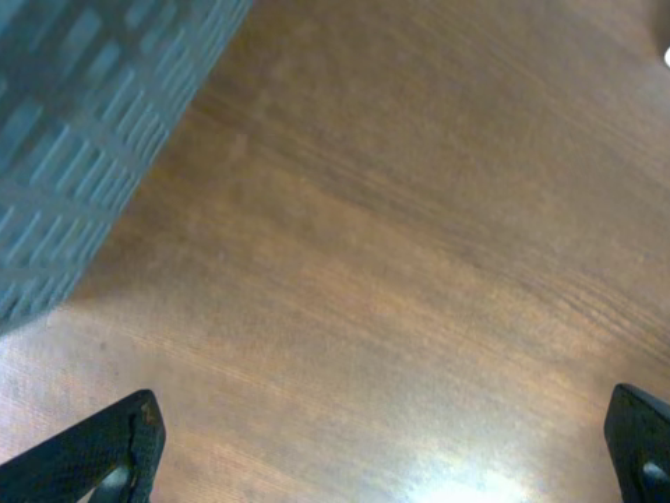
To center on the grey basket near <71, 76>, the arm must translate left.
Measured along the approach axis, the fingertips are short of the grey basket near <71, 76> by 97 millimeters.
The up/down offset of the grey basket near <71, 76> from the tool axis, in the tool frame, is 59 millimeters up.
